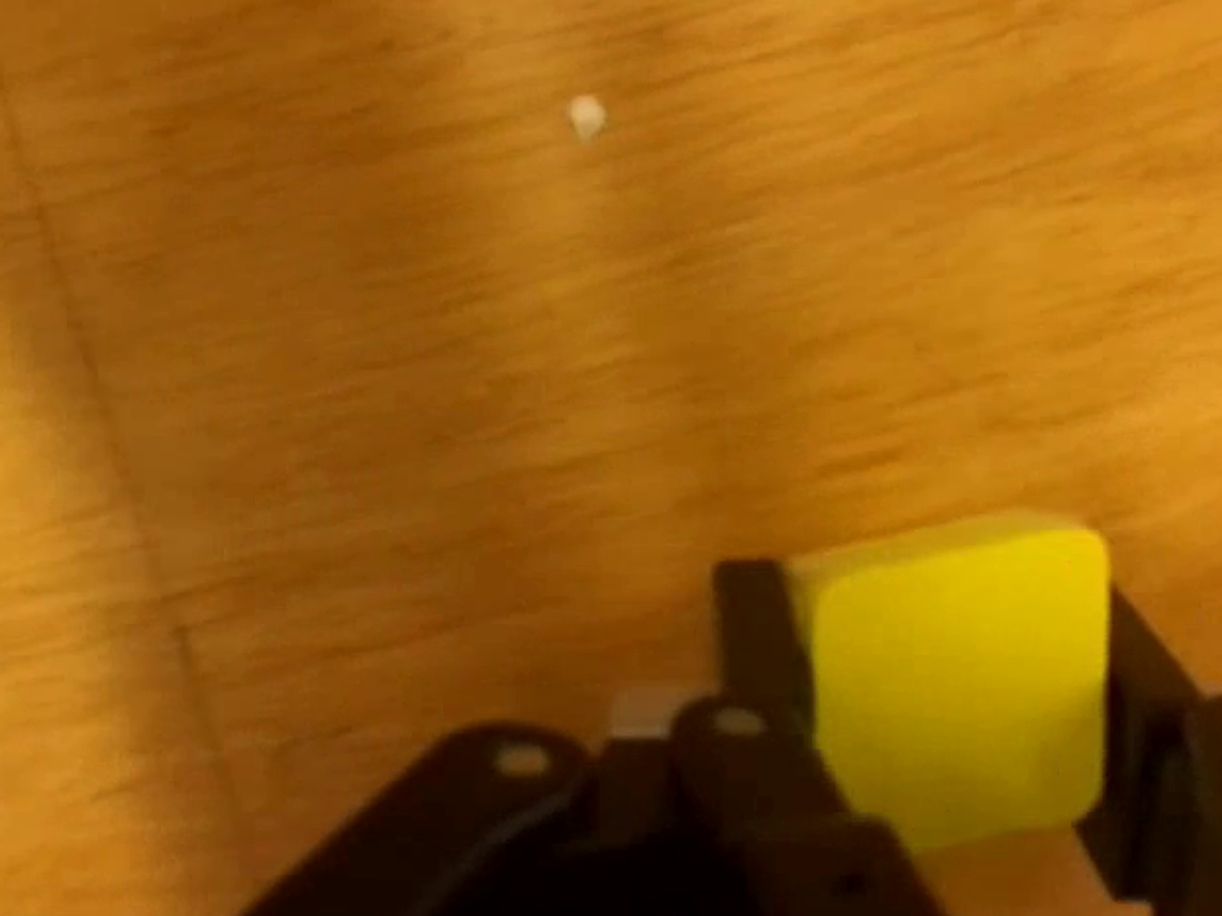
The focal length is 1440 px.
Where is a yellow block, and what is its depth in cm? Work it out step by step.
Location: (954, 610)
Endpoints: (817, 704), (1104, 660)
Size in pixels = √((1104 - 817)² + (704 - 660)²) = 290 px
Physical size ≈ 2.9 cm
Distance from the camera = focal length × physical size / size in pixels = 1440 × 2.9 / 290 = 14.4 cm
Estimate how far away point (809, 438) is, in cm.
16.4
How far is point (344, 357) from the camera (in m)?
0.163
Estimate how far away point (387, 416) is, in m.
0.163
